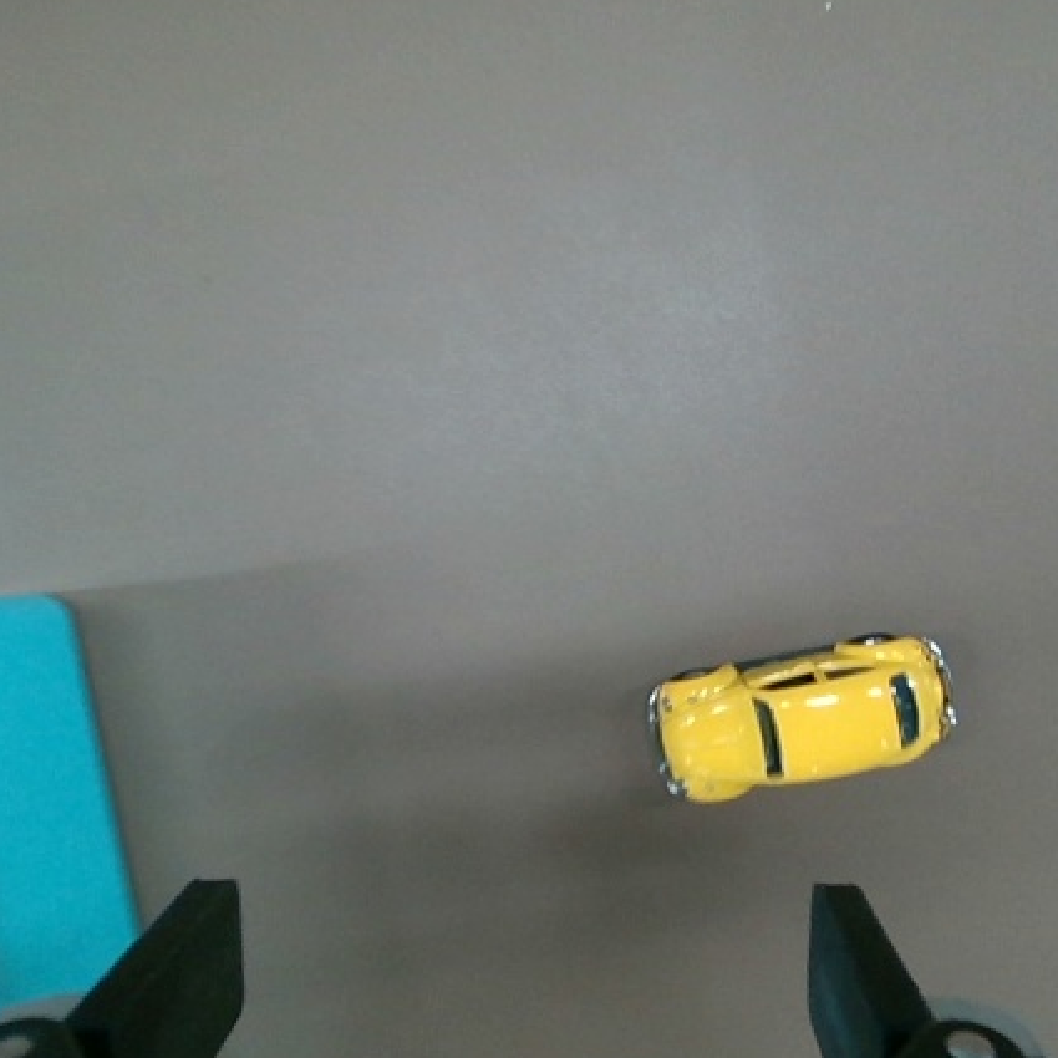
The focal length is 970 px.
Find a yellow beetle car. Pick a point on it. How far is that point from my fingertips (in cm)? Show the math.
Where the fingertips would meet: pixel (529, 905), depth ≈ 16.4 cm
Yellow beetle car: pixel (807, 718), depth ≈ 33.6 cm
Ahead = object depth − fingertip depth = 33.6 − 16.4 = 17.2 cm
Right of the fingertips ≈ 8.6 cm
Down from the fingertips ≈ 0.0 cm
Straight-line distance = √(ahead² + right² + down²) = √(17.2² + 8.6² + 0.0²) = 19.2 cm
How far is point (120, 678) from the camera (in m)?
0.374
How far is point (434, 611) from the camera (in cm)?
37.1
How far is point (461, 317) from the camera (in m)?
0.364
